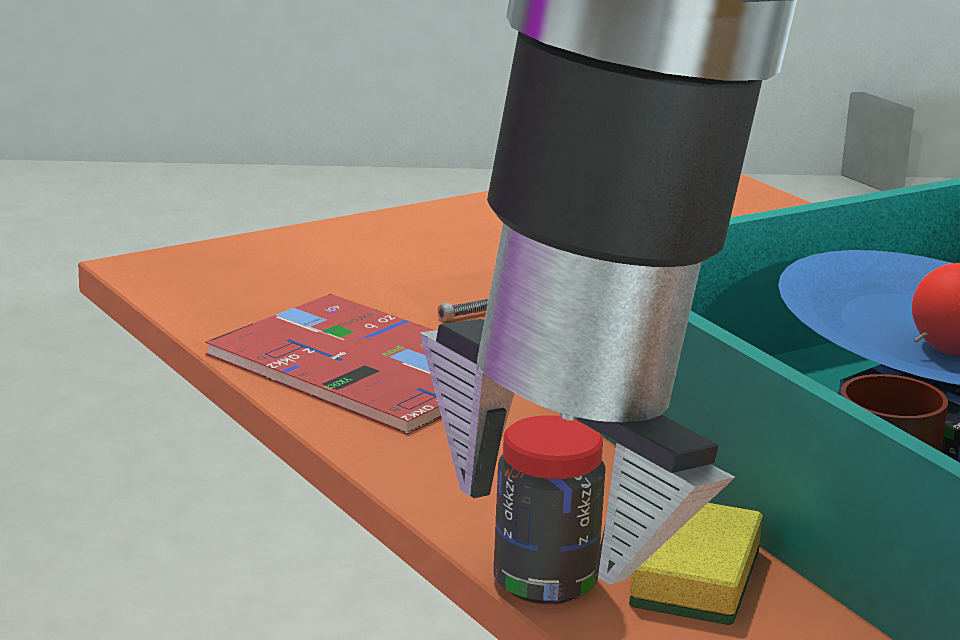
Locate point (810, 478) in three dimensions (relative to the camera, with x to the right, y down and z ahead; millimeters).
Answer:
(199, 96, 1115)

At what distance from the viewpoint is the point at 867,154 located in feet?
14.560

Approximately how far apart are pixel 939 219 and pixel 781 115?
301.8 cm

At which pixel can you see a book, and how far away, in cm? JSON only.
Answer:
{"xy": [341, 359], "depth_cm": 139.4}

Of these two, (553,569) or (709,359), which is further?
(709,359)

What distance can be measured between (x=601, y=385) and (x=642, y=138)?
0.069 metres

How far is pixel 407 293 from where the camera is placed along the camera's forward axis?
61.19 inches

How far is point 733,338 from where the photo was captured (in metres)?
1.174

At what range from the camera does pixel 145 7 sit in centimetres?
428.8

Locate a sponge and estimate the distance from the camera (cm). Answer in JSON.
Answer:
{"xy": [701, 566], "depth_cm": 108.7}

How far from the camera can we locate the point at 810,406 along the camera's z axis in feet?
3.620

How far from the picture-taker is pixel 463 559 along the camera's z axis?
3.746 ft

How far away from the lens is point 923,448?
1034mm

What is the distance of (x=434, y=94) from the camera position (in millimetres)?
4401

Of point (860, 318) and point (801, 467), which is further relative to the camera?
point (860, 318)

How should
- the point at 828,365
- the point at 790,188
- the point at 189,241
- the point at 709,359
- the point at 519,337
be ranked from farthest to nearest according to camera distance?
the point at 790,188, the point at 189,241, the point at 828,365, the point at 709,359, the point at 519,337

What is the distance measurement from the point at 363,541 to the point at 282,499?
182 mm

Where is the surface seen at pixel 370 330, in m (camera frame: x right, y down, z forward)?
(-0.086, 0.008, 1.448)

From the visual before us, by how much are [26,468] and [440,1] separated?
180.7cm
